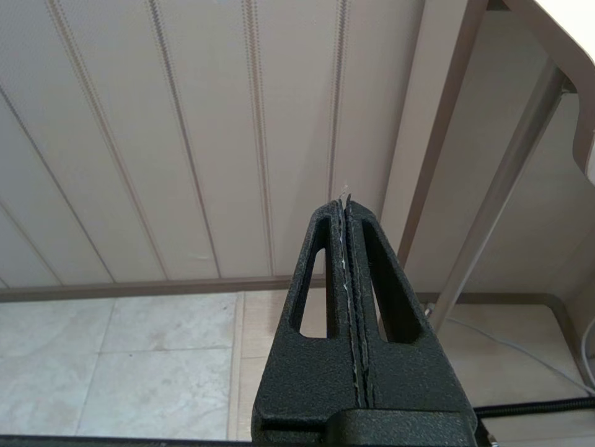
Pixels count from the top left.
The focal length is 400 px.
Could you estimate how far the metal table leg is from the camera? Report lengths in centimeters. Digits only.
35.4
